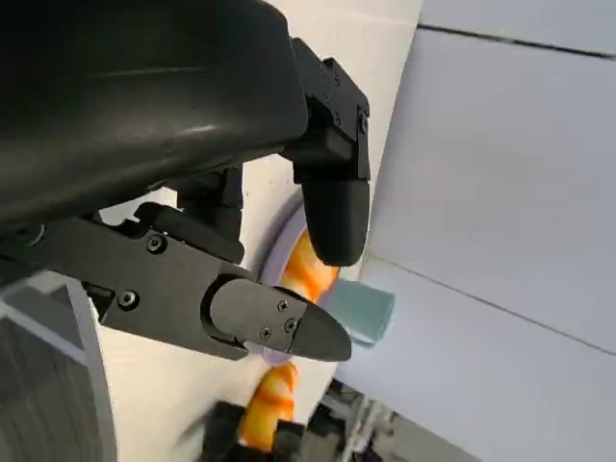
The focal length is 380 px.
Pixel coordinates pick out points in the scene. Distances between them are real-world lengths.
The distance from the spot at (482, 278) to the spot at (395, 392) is 36.0 cm.
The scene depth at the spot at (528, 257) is 57.3 cm.
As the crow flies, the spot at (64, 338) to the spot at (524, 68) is 122.6 cm.
